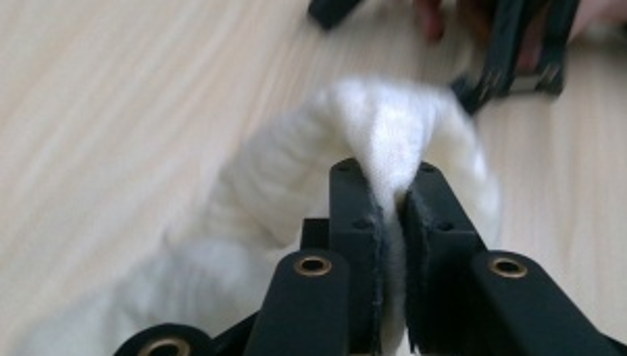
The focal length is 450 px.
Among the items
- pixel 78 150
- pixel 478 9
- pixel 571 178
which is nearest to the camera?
pixel 78 150

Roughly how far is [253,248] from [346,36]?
0.463ft

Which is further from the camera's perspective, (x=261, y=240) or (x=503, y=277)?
(x=261, y=240)

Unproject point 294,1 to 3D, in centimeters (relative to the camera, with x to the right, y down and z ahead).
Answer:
(-1.1, -10.6, 26.8)

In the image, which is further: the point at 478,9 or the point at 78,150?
the point at 478,9

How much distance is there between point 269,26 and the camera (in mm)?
254

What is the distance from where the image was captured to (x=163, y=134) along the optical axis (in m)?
0.204

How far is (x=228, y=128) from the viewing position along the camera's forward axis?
8.30 inches

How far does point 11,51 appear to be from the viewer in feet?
0.720

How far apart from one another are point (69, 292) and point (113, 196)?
0.129ft

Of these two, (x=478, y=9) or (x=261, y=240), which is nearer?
(x=261, y=240)

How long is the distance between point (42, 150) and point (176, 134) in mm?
53

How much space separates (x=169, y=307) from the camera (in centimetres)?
16.4

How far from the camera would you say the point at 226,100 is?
21.9cm

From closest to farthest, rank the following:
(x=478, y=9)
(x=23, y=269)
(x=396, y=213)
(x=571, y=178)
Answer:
(x=396, y=213) < (x=23, y=269) < (x=571, y=178) < (x=478, y=9)

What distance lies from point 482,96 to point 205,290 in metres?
0.137

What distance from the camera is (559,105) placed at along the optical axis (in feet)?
0.822

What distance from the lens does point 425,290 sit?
8.0 cm

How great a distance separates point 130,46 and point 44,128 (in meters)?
0.060

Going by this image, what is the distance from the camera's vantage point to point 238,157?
19.5 centimetres

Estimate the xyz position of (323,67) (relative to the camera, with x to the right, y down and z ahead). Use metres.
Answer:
(0.006, -0.059, 0.240)

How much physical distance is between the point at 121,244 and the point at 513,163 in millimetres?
182

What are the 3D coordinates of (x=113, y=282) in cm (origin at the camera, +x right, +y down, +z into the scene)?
(-7.1, 3.7, 16.7)
